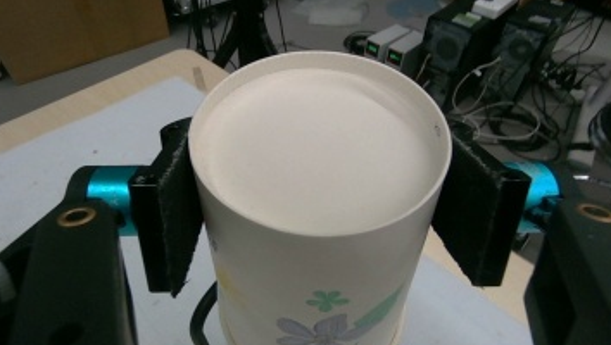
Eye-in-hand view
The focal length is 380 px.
Of the spot at pixel (118, 28) and the spot at pixel (282, 128), nearest the camera position is the spot at pixel (282, 128).
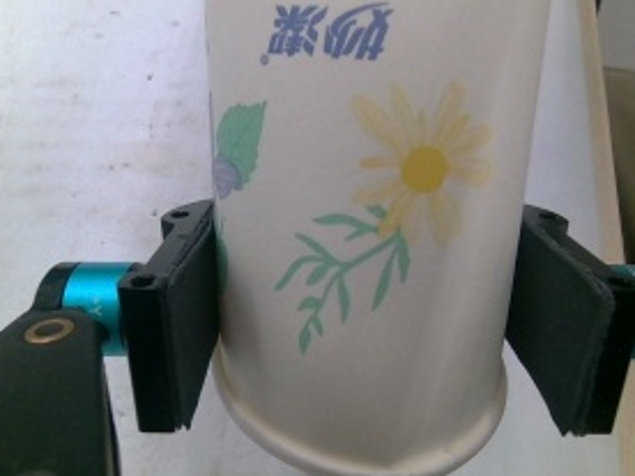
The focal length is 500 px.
Of the spot at pixel (576, 212) and the cup at (366, 187), nearest the camera position is the cup at (366, 187).
